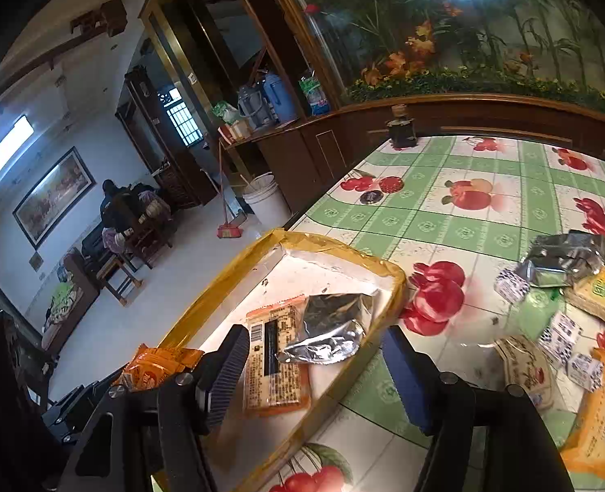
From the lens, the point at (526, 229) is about 8 inches away.
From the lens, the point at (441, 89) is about 34 inches away.
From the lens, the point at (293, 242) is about 12 inches away.
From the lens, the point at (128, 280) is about 106 inches away.
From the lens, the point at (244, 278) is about 12 inches away.
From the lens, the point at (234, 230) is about 87 inches away.
